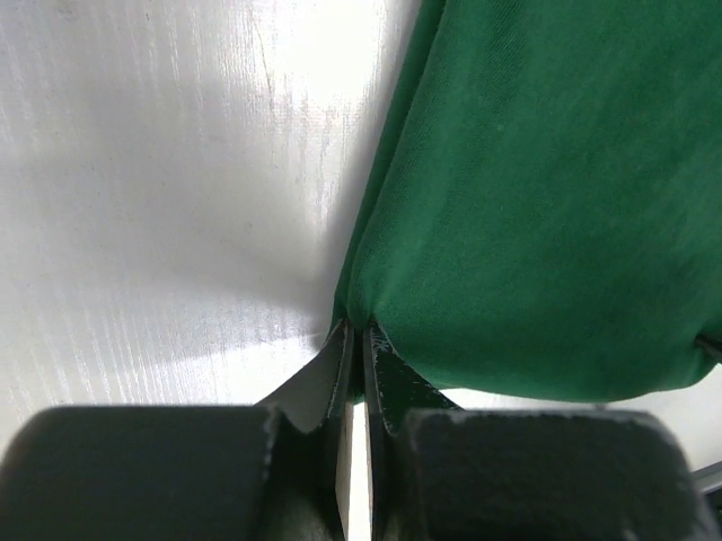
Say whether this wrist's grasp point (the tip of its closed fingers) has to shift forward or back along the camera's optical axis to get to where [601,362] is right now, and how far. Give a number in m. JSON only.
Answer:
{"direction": "forward", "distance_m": 0.052}

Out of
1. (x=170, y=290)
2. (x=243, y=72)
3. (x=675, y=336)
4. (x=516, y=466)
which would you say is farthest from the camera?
(x=675, y=336)

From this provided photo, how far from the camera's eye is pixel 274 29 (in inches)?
3.96

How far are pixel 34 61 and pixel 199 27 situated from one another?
33 mm

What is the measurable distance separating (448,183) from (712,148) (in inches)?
4.15

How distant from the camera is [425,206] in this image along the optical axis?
135 millimetres

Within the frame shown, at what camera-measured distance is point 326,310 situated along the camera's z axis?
5.74 inches

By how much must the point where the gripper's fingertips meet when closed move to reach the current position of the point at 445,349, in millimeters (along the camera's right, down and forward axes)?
(35, 9, 17)

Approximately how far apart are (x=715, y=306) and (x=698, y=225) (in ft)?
0.186

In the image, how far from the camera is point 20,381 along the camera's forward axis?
0.124 metres

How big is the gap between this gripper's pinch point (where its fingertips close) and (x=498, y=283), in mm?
56

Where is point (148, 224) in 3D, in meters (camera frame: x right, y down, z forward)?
(-0.053, -0.014, 0.113)

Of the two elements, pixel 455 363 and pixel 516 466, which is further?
pixel 455 363

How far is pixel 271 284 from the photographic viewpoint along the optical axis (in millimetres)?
134

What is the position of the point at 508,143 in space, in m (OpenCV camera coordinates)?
(0.046, -0.041, 0.134)

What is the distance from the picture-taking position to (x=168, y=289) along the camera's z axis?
124 millimetres

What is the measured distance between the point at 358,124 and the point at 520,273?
3.25 inches

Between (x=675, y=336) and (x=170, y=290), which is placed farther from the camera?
(x=675, y=336)

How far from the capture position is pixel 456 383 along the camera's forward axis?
17.8 cm

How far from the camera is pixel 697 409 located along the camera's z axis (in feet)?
0.895

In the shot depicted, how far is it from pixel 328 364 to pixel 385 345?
0.020 metres

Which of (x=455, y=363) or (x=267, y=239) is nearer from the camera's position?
(x=267, y=239)

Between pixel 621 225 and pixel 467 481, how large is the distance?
16.7 cm

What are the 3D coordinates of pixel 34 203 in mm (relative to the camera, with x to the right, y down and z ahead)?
(-75, -18, 103)

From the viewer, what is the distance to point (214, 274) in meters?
0.126

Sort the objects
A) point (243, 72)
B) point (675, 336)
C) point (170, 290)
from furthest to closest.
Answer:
point (675, 336), point (170, 290), point (243, 72)

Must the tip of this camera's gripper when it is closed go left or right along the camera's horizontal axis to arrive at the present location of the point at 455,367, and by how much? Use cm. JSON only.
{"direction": "right", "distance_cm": 4.0}
